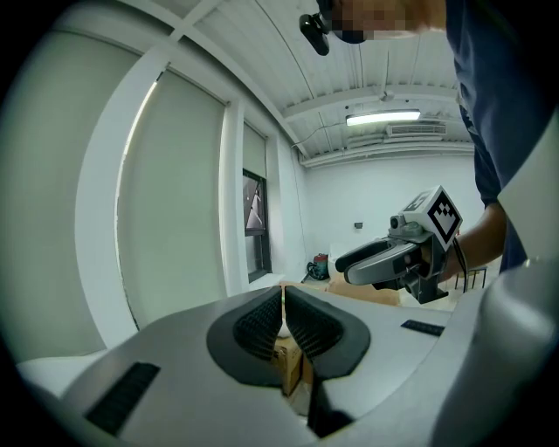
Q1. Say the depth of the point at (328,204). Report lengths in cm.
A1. 292 cm, roughly.

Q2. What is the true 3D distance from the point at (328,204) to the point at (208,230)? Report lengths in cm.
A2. I'd say 259 cm.

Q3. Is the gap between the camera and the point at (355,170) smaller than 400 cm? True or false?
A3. true

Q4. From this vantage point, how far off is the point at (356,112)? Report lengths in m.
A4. Its depth is about 1.60 m.

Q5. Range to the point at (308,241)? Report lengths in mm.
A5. Somewhere near 2832 mm.

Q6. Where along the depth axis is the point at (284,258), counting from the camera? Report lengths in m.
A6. The depth is 1.80 m.

